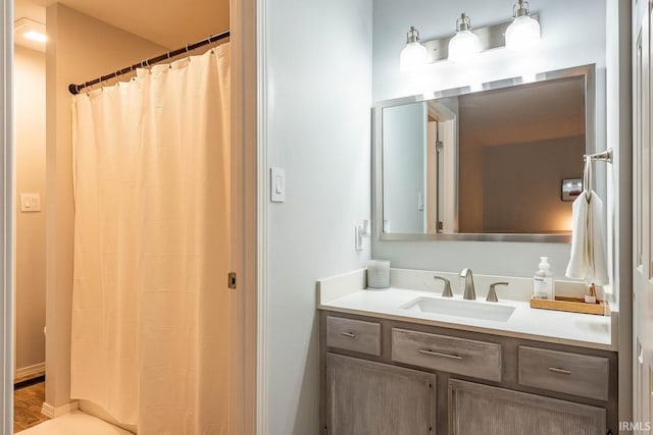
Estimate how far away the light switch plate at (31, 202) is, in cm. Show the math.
Opposite edges: (20, 202), (40, 202)
Real span ≈ 15.3 cm
Apparent span = 40 − 20 = 20 px
Focal length ≈ 390 px
Distance from the camera = focal length × real span / apparent span = 390 × 15.3 / 20 = 298.4 cm
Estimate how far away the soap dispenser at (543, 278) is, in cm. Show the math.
Opposite edges: (544, 256), (543, 299)
Real span ≈ 18.9 cm
Apparent span = √((544 − 543)² + (299 − 256)²) = 43 px
Distance from the camera = focal length × real span / apparent span = 390 × 18.9 / 43 = 171.4 cm
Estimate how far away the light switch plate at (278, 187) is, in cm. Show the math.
Opposite edges: (277, 167), (277, 202)
Real span ≈ 13.7 cm
Apparent span = 202 − 167 = 35 px
Distance from the camera = focal length × real span / apparent span = 390 × 13.7 / 35 = 152.7 cm
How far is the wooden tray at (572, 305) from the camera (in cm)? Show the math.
Opposite edges: (529, 300), (606, 308)
Real span ≈ 32.2 cm
Apparent span = √((606 − 529)² + (308 − 300)²) = 77 px
Distance from the camera = focal length × real span / apparent span = 390 × 32.2 / 77 = 163.1 cm
